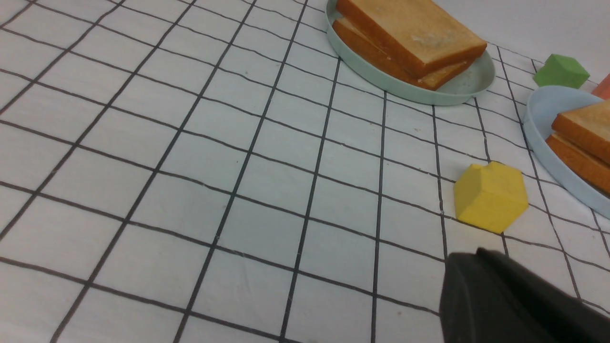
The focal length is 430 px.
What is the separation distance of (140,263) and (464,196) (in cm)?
21.8

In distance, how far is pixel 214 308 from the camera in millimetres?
214

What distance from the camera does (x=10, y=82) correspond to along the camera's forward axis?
27.2 cm

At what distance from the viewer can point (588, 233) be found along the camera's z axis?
0.347 metres

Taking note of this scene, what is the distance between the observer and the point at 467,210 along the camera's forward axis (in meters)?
0.301

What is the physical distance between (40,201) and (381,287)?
0.627ft

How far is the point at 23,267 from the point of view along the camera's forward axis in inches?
7.89

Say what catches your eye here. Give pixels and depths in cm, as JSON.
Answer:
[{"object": "yellow block", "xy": [492, 196], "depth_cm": 28.9}]

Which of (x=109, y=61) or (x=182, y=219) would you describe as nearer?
(x=182, y=219)

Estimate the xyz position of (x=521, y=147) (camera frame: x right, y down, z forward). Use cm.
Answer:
(19.8, -2.7, 40.2)

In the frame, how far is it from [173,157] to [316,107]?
0.128 m

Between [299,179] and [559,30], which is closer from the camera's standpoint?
[299,179]

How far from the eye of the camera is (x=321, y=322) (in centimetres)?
22.6

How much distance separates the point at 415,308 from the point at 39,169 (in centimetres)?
22.4

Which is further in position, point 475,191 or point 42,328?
point 475,191

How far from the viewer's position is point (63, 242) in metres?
0.214

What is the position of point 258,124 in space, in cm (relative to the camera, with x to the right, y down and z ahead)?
(-3.6, -3.9, 31.5)

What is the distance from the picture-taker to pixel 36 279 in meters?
0.199
